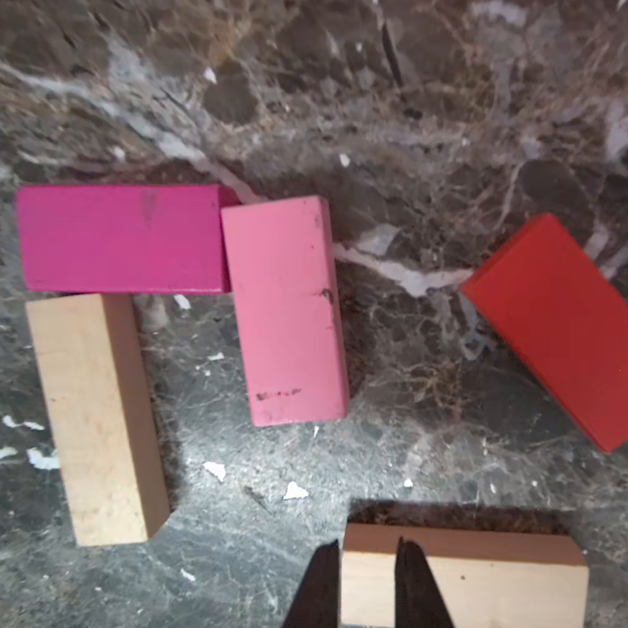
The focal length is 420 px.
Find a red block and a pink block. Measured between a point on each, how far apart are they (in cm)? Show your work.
Red block: at (542, 294), depth ≈ 11.6 cm
Pink block: at (278, 234), depth ≈ 11.8 cm
Offset in the image plane ≈ 7.5 cm
Depth offset = 11.8 - 11.6 = 0.2 cm
Straight-line distance = √(offset in the image plane² + depth offset²) = √(7.5² + 0.2²) = 7.5 cm
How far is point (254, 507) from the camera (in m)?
0.147
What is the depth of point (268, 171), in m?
0.130
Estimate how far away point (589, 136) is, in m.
0.123
